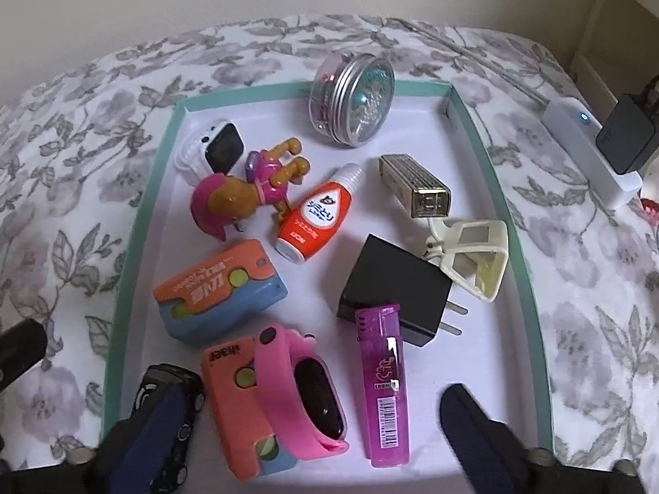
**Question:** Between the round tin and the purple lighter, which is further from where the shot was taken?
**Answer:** round tin

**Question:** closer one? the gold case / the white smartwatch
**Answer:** gold case

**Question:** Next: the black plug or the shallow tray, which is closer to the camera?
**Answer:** black plug

